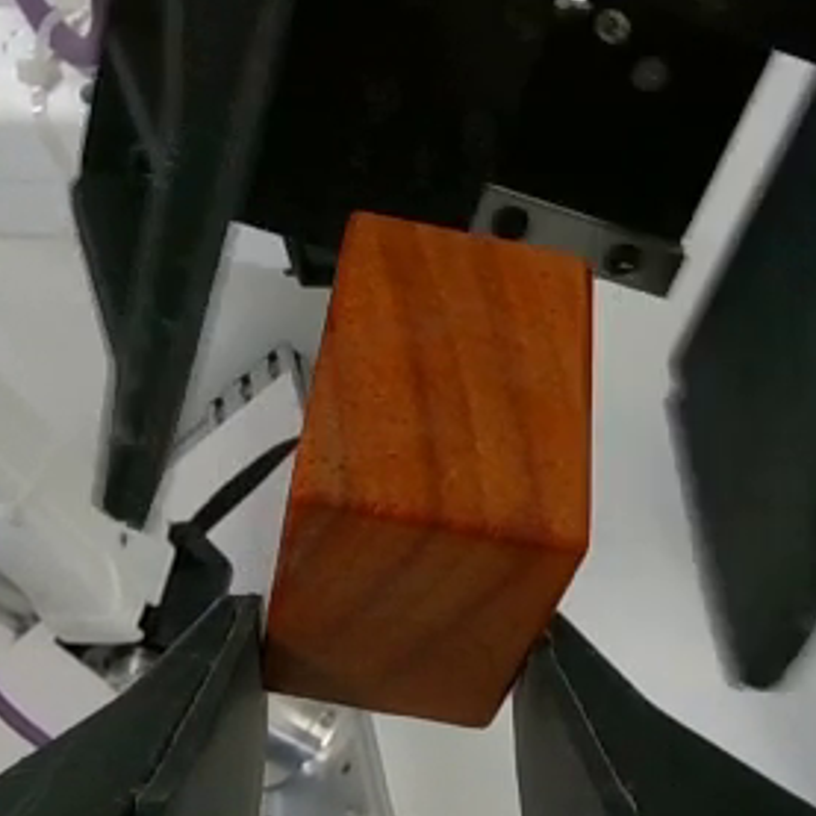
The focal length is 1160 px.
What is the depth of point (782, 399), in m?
0.15
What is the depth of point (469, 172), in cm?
17.7
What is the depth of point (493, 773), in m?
0.57
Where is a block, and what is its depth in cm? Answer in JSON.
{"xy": [440, 472], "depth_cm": 11.4}
